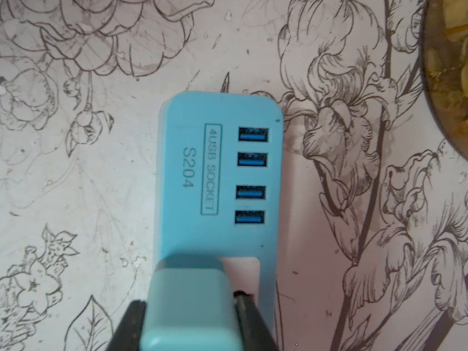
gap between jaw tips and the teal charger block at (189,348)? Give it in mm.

around 24 millimetres

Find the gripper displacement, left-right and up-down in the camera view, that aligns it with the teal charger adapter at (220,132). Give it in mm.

right 11 millimetres and up 37 millimetres

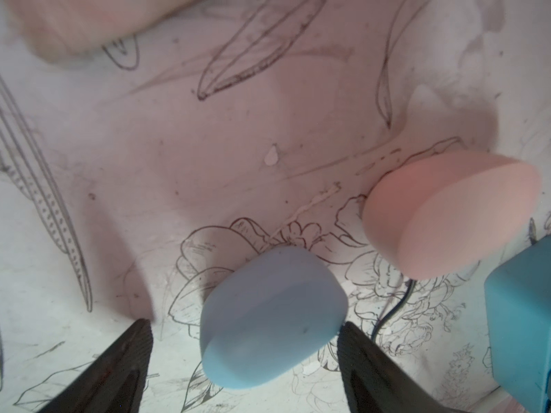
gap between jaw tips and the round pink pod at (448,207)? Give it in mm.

around 86 millimetres

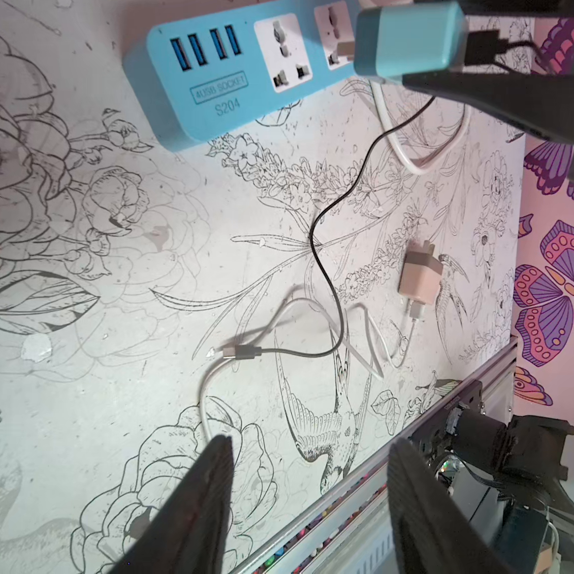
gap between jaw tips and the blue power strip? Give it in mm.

around 165 millimetres

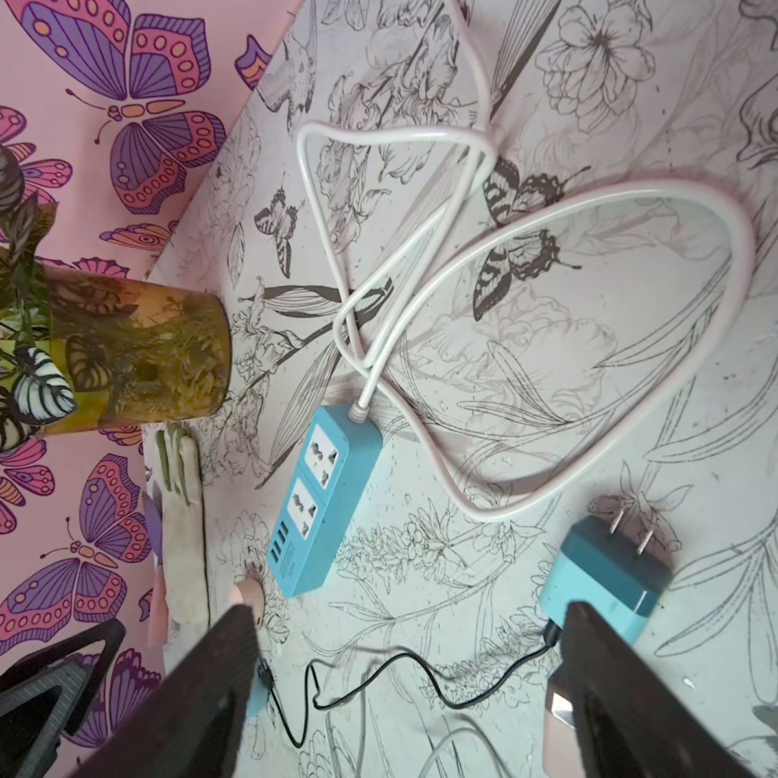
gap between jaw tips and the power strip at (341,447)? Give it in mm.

around 217 millimetres

